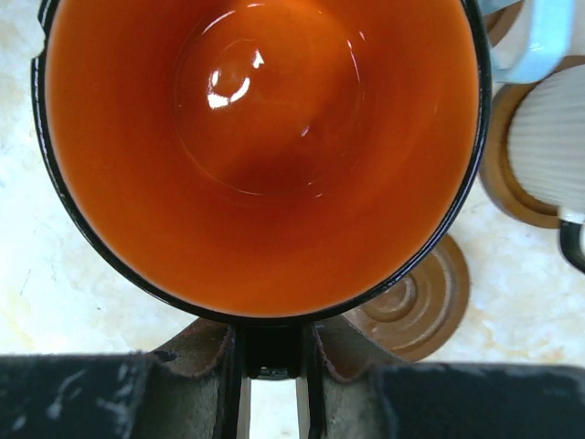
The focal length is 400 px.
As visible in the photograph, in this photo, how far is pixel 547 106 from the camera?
21.8cm

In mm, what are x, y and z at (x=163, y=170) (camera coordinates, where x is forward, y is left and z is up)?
(118, 39, 15)

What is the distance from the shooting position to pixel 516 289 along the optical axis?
283 millimetres

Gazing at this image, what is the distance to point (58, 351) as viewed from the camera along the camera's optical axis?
0.868ft

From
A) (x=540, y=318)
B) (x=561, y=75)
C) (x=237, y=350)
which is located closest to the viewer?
(x=237, y=350)

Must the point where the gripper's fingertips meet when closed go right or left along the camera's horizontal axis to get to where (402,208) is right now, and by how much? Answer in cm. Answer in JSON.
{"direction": "right", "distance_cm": 3.3}

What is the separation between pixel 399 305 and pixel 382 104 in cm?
18.4

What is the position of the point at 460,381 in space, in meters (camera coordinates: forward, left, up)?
(0.033, -0.014, -0.013)

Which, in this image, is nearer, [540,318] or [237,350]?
[237,350]

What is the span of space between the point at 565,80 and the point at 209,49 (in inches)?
7.74

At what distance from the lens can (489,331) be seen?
28.8 cm

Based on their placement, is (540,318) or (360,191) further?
(540,318)

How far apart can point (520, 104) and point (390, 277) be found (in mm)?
211

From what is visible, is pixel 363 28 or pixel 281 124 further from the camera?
pixel 281 124

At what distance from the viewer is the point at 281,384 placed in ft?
0.928

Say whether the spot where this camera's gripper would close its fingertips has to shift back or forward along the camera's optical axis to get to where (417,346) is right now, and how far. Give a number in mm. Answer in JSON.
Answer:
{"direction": "forward", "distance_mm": 125}

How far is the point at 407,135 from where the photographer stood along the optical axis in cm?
10.5

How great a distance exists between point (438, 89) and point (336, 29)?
0.188ft

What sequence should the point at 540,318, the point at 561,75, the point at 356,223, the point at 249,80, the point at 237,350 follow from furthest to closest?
the point at 540,318, the point at 561,75, the point at 249,80, the point at 356,223, the point at 237,350

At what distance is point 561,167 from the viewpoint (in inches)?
8.12

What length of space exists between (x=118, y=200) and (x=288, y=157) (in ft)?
0.233

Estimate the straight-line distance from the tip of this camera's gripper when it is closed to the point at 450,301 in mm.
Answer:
169

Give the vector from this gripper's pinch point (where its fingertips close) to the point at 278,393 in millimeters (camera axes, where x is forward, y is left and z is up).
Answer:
(135, 4, -104)

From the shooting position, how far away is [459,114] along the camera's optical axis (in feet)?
0.273

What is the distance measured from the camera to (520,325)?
11.38 inches

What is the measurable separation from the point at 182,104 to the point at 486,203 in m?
0.217

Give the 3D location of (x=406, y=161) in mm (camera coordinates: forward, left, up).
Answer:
(104, -30, 15)
